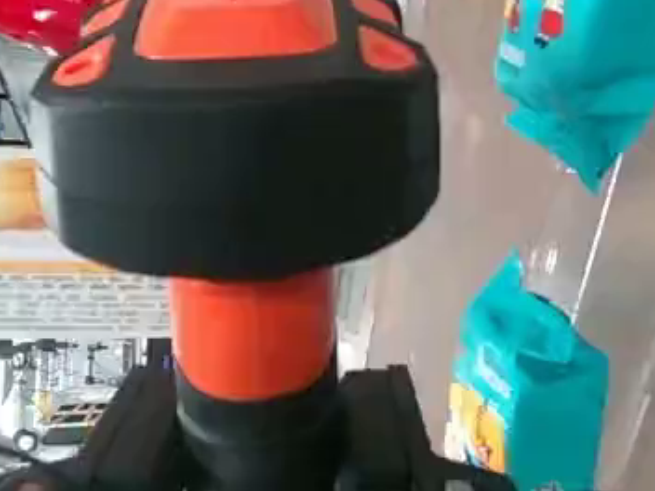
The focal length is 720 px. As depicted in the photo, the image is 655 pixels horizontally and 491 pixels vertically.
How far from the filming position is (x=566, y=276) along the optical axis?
408mm

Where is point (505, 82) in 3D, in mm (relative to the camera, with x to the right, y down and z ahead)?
(57, -52, 226)

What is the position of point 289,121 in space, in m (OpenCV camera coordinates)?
(-0.004, -0.014, 0.081)

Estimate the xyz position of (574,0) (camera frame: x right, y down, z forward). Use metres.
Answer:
(0.065, -0.065, 0.186)

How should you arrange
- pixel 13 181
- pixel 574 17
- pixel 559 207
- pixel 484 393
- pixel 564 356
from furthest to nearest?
pixel 559 207 → pixel 13 181 → pixel 484 393 → pixel 564 356 → pixel 574 17

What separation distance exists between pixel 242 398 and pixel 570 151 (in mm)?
138

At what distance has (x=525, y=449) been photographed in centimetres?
22.1

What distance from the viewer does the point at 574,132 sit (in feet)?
0.662

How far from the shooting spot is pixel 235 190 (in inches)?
3.23

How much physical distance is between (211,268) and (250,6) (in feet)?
0.118

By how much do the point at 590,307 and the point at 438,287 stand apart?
0.649 feet

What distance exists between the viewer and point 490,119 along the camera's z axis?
0.492 m

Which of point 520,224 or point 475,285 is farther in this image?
point 475,285

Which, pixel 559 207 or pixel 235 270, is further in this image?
pixel 559 207

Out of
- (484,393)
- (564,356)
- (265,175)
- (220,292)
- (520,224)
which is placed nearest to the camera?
(265,175)

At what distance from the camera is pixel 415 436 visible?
123 mm

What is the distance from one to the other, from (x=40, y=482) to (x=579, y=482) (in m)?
0.177

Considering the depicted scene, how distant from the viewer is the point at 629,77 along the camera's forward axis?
194 mm

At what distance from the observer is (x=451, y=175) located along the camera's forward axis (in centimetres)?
55.1

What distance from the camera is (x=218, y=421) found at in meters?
0.114

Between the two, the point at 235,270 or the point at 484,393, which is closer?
the point at 235,270
